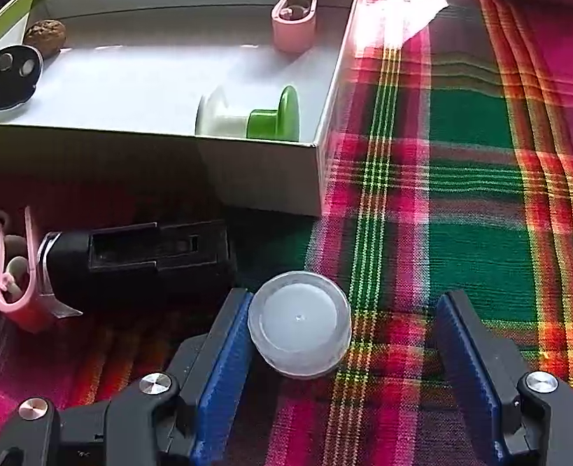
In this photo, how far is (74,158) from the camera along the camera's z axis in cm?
15.1

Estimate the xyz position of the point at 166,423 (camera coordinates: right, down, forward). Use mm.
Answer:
(-23, 36, 74)

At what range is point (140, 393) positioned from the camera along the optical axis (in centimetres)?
7.7

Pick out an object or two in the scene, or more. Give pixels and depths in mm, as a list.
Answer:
- white round lid (301,333): 109 mm

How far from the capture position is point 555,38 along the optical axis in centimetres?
20.1

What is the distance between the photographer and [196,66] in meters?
0.204

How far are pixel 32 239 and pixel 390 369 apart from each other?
0.417 feet

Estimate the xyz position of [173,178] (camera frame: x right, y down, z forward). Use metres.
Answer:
(-0.040, -0.018, 0.146)

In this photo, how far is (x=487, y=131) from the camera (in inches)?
6.44

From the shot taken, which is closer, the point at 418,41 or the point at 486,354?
the point at 486,354

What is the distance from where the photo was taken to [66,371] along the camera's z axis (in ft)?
0.413

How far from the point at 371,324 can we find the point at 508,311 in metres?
0.044

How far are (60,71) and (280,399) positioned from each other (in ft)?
0.731

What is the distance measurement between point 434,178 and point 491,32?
0.124 m

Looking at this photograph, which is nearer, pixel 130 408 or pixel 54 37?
pixel 130 408

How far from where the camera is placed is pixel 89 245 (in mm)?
124

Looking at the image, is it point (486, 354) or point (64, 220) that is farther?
point (64, 220)

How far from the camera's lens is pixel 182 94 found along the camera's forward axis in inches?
7.61
